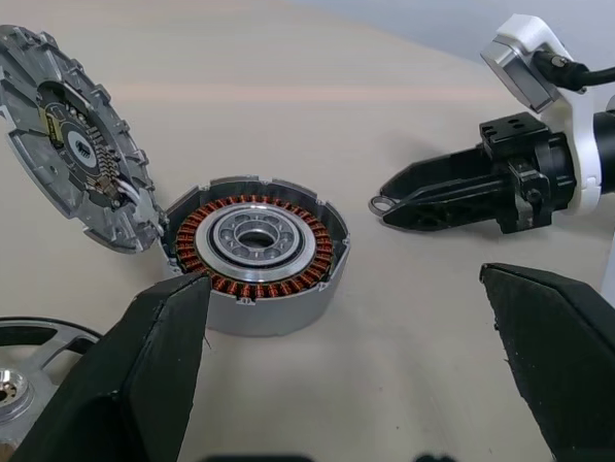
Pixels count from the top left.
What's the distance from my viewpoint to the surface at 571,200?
~222 mm

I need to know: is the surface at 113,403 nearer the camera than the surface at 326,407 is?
yep

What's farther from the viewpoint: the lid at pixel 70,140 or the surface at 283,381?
the surface at 283,381

